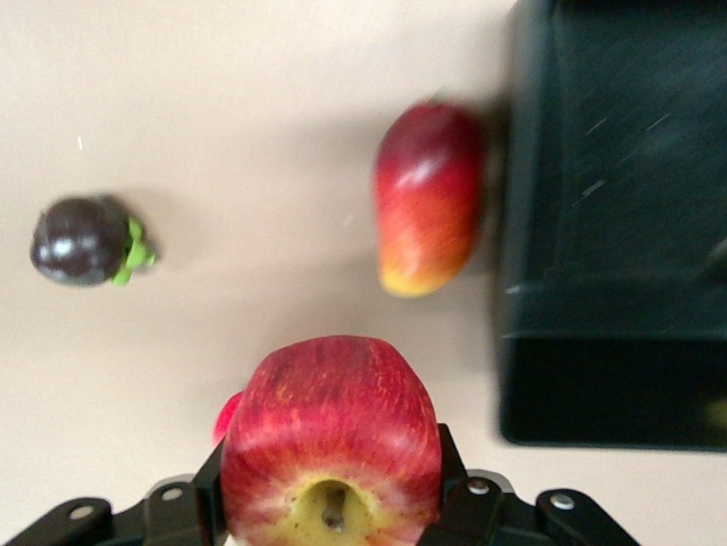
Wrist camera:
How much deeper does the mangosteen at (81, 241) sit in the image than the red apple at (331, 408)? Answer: I'd say 16.2 cm.
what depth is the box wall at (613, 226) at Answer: It's roughly 28.6 cm from the lens.
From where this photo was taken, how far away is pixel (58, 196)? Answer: The depth is 32.1 cm.
